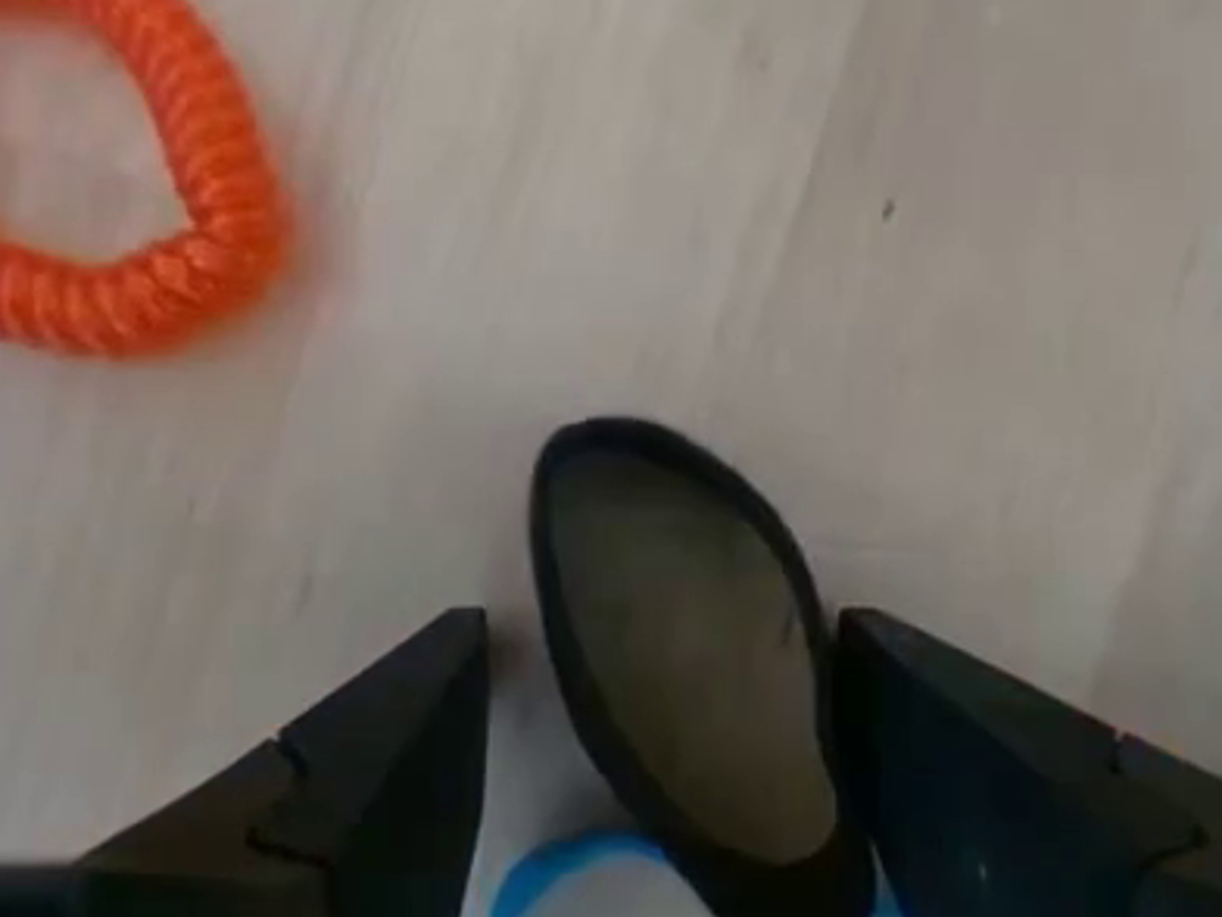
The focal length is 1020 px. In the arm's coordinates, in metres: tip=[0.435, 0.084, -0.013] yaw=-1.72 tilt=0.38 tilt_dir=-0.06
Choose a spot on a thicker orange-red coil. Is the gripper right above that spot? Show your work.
Thicker orange-red coil: at (14, 294)
Spot straight below the gripper: (680, 654)
Gap right in the picture: about -0.068 m
Gap up in the picture: about 0.037 m
Picture right, in the arm's axes = (cos(yaw), sin(yaw)) = (cos(-1.72), sin(-1.72)) = (-0.149, -0.989)
Picture up, in the arm's axes = (-sin(yaw), cos(yaw)) = (0.989, -0.149)
Move = gap right * picture right + gap up * picture up = -0.068 * (-0.149, -0.989) + 0.037 * (0.989, -0.149) = (0.047, 0.062) m
Goal = tip + move = (0.435, 0.084) + (0.047, 0.062) = (0.482, 0.146) m
Distance to move = sqrt(0.047^2 + 0.062^2) = 0.078 m
Lined up (within 0.02 m)? 0.078 >= 0.02, so no
